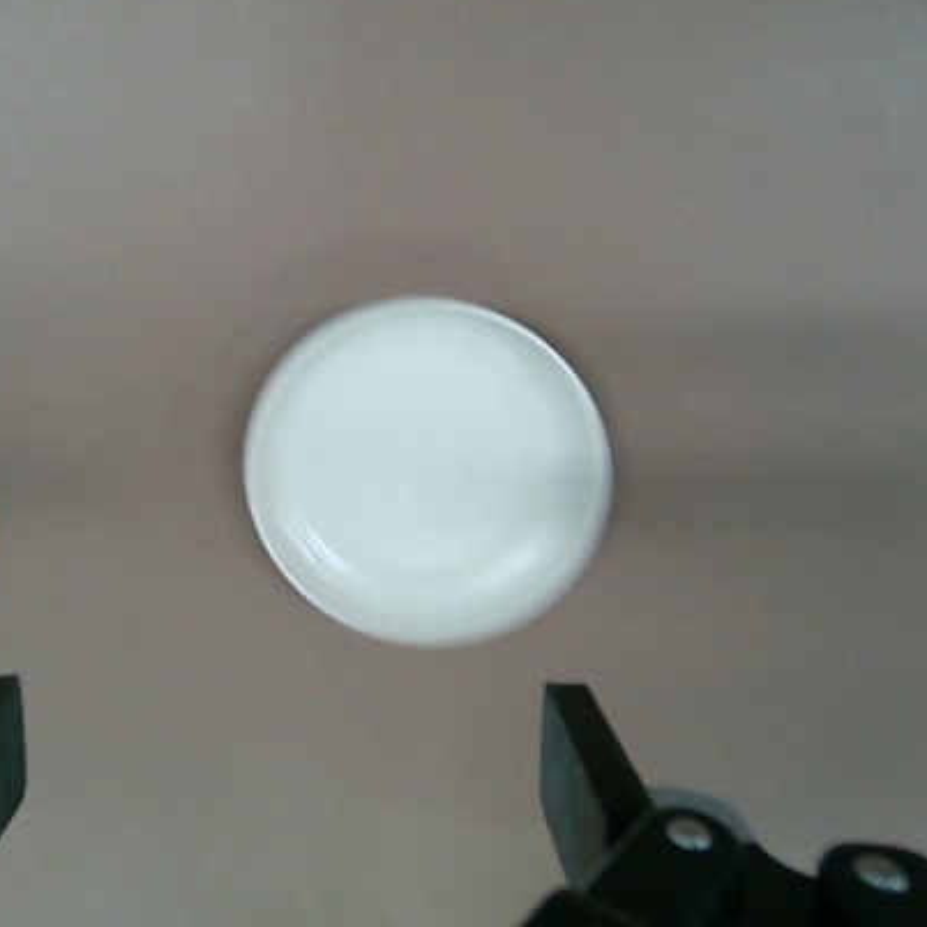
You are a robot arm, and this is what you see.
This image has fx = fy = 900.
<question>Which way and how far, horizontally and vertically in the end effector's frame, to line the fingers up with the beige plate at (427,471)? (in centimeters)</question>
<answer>5.9 cm right, 3.5 cm down</answer>
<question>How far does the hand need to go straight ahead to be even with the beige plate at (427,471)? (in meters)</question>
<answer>0.346 m</answer>
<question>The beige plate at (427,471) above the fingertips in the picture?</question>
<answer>yes</answer>
